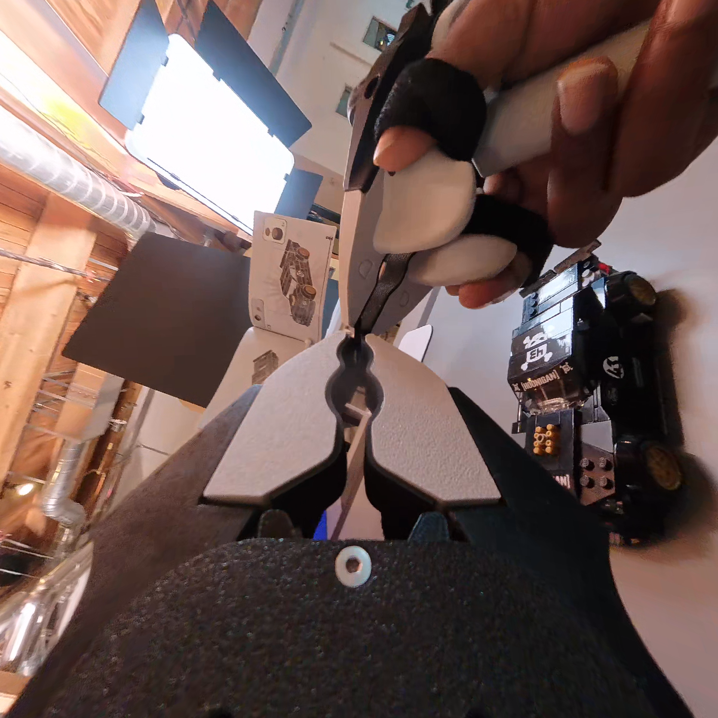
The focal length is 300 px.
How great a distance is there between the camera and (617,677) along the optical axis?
39 millimetres

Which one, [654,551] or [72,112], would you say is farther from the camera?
[72,112]

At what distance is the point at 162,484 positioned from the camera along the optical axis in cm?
6.5

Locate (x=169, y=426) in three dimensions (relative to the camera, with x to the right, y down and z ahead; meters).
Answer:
(-2.982, 1.067, 4.734)

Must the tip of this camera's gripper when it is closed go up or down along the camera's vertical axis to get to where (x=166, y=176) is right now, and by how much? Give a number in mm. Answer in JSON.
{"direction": "up", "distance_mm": 306}

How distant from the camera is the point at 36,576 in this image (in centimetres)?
346.6

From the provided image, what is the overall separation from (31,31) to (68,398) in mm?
2728

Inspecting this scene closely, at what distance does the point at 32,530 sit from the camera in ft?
12.82

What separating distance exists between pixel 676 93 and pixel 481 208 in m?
0.06

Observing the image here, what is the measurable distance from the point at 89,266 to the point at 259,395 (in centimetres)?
406.9

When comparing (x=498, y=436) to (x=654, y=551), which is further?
(x=654, y=551)

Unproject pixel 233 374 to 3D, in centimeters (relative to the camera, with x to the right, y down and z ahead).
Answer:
(-19.9, 2.5, 48.0)

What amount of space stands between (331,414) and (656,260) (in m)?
0.22

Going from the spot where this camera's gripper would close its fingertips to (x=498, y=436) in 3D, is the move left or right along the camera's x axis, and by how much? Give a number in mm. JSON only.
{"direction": "right", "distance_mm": 38}

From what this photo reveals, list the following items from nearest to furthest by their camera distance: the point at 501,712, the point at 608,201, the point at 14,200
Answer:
the point at 501,712 → the point at 608,201 → the point at 14,200

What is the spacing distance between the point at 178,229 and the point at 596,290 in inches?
150.53

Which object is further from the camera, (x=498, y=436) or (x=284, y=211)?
(x=284, y=211)

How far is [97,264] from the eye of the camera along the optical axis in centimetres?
308.0

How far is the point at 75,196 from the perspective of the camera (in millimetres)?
1896

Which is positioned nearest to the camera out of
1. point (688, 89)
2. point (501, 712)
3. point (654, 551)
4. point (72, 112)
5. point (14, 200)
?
point (501, 712)

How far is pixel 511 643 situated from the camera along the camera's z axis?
0.04 m

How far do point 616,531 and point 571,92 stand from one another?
172mm

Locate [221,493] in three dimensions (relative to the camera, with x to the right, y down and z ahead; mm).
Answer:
(-29, 28, 64)

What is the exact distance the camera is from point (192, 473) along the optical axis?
2.65 inches

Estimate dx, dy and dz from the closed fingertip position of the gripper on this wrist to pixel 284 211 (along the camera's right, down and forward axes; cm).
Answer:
(-16.9, -32.9, 54.9)

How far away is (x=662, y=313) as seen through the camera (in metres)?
0.17

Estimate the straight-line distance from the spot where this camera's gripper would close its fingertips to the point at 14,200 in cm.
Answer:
360.5
